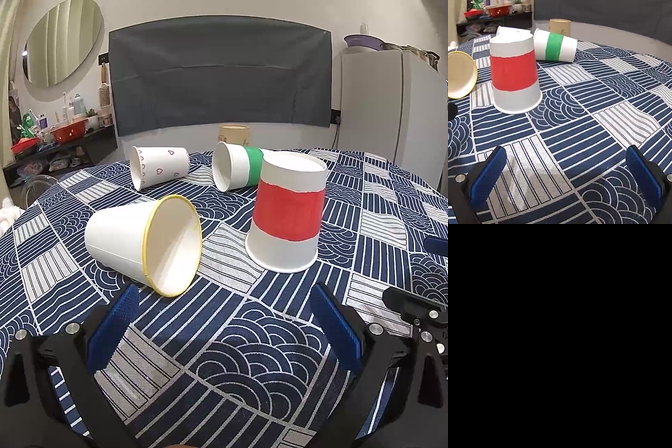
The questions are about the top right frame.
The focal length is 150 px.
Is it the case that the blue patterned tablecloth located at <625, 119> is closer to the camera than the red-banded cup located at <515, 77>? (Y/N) N
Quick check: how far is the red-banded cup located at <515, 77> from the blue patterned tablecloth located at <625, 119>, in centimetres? 15.0 cm
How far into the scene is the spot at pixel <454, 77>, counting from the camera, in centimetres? 19.3 cm
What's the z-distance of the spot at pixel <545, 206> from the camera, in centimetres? 10.4 cm
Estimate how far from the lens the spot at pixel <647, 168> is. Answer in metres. 0.075 m
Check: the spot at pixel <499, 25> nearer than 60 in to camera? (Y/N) Y
